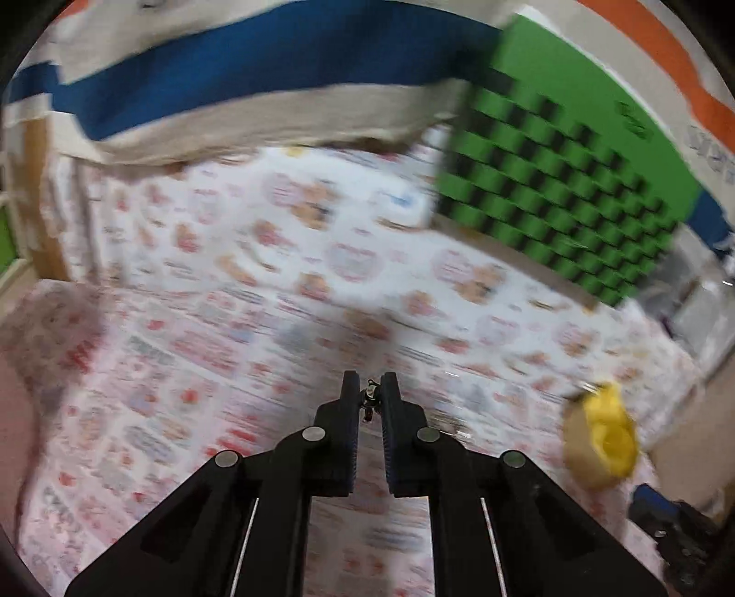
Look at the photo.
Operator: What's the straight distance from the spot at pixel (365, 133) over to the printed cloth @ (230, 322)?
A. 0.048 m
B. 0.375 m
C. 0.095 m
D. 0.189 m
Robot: D
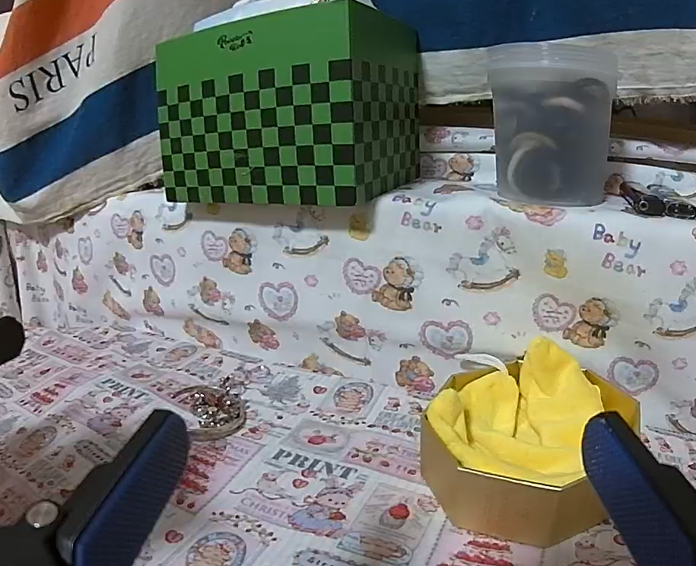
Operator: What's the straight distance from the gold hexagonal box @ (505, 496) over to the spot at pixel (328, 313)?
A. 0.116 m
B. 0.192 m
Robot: B
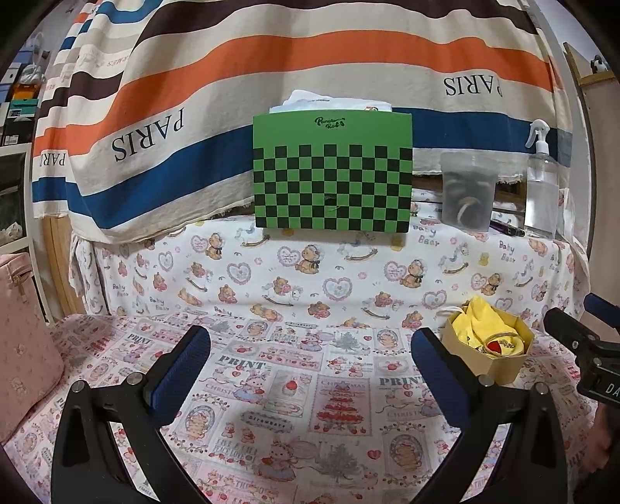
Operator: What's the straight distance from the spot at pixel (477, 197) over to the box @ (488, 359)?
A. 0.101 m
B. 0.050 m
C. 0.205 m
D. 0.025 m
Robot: C
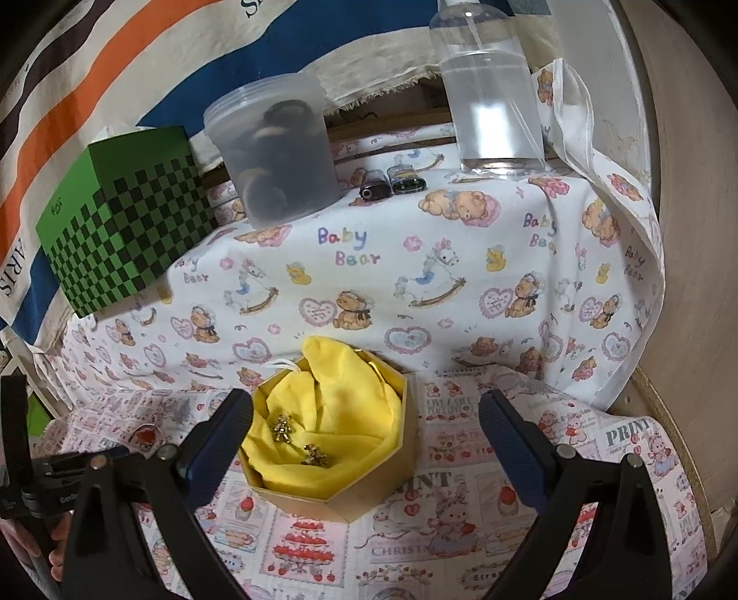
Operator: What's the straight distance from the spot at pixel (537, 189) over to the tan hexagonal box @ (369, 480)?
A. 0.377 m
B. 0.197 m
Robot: B
